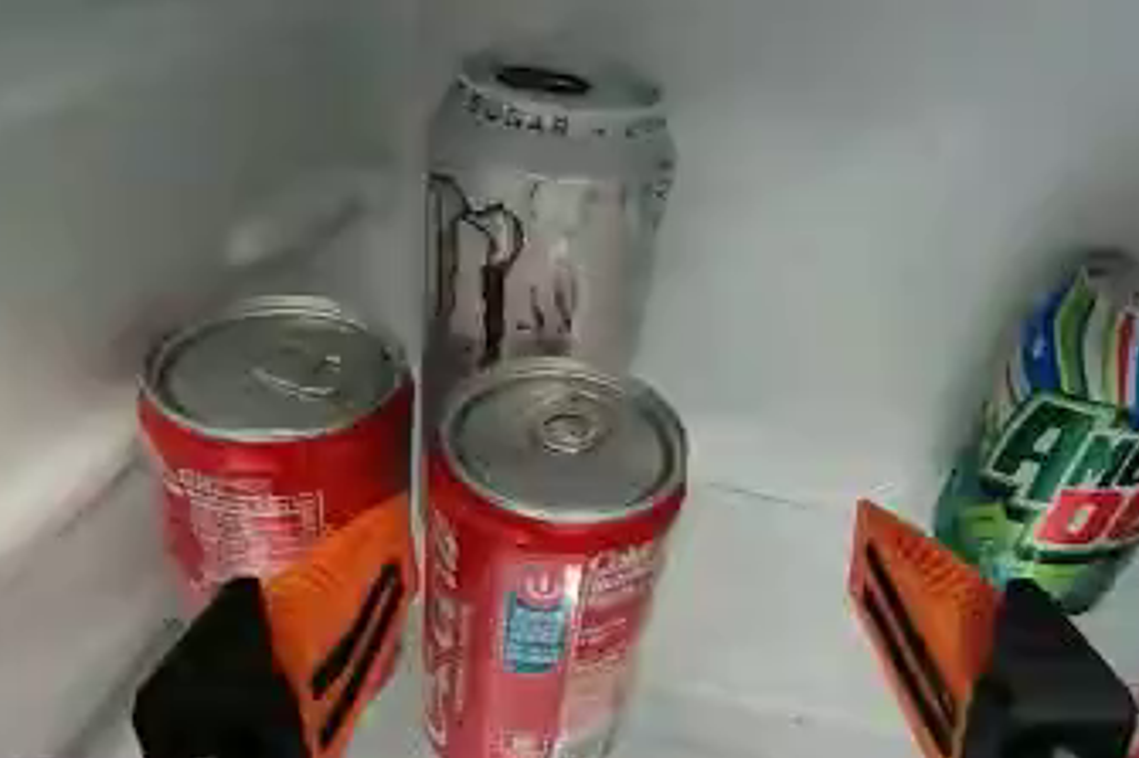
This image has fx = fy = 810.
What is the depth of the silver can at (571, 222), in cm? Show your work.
True size ≈ 6.2 cm
Edges: (426, 222), (661, 222)
Size in pixels = 661 - 426 = 235 px
Depth = focal length × true size / size in pixels = 810 × 6.2 / 235 = 21.4 cm
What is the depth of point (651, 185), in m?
0.213
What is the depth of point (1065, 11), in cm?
24.5
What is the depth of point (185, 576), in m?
0.193
